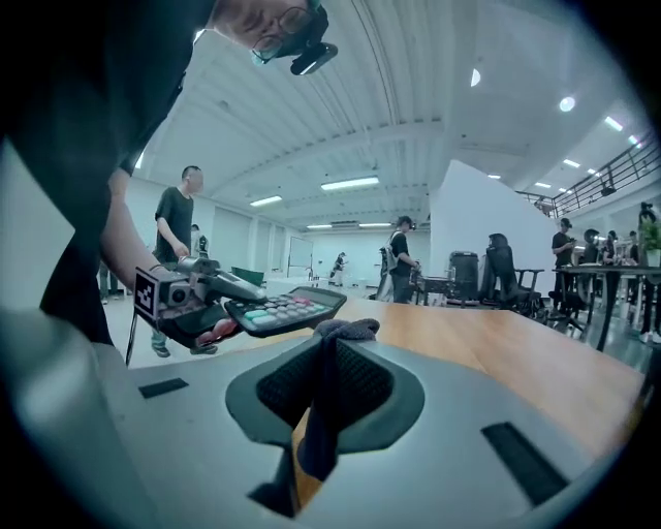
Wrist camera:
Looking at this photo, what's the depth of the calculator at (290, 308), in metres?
0.18
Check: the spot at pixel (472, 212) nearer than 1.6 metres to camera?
No
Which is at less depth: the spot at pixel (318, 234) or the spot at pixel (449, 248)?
spot at pixel (449, 248)
